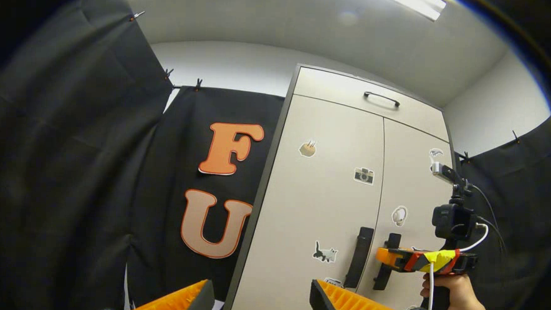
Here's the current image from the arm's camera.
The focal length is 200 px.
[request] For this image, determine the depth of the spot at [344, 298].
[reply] 3.6 in
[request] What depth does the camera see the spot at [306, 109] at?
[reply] 20.3 in
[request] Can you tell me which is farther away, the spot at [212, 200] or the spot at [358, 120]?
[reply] The spot at [212, 200]
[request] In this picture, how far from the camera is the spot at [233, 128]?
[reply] 40.3 in
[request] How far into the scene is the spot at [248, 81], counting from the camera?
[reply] 65.5 in
